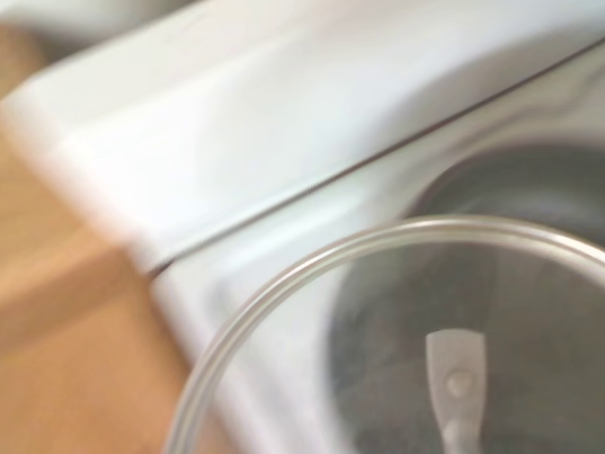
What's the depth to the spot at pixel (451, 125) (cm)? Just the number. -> 39.5
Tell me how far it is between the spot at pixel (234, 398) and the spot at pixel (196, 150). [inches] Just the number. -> 4.9
